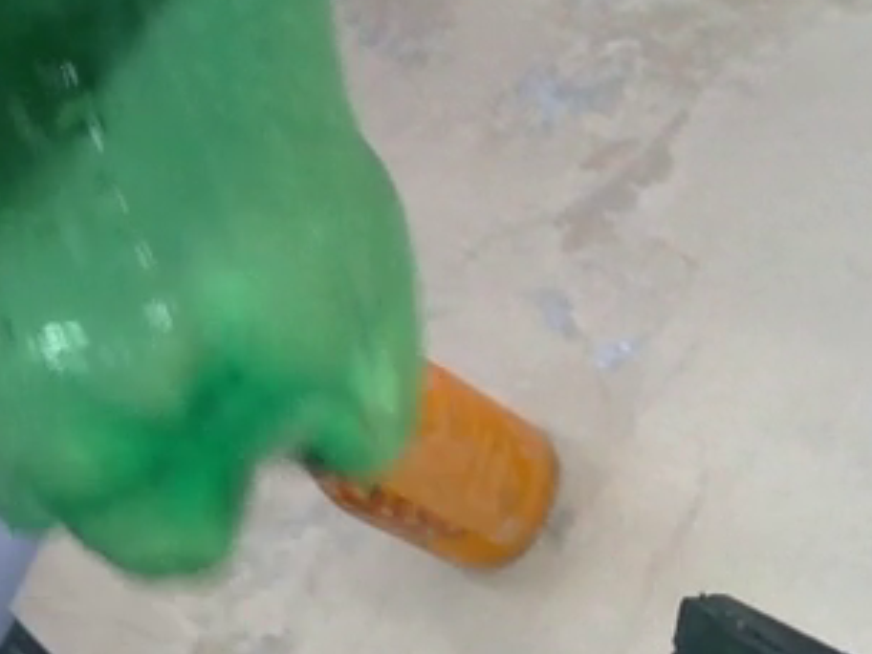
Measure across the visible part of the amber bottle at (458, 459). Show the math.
Real size ≈ 6.1 cm
Edges: (405, 540), (497, 402)
Apparent size = √((497 - 405)² + (540 - 402)²) = 166 px
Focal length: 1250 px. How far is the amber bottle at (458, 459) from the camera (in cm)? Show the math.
Distance = focal length · real size / apparent size = 1250 · 6.1 / 166 = 45.9 cm
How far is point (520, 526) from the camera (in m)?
0.465
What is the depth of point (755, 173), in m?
0.474
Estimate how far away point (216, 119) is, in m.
0.118
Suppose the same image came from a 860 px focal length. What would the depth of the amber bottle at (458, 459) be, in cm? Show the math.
Distance = focal length · real size / apparent size = 860 · 6.1 / 166 = 31.6 cm
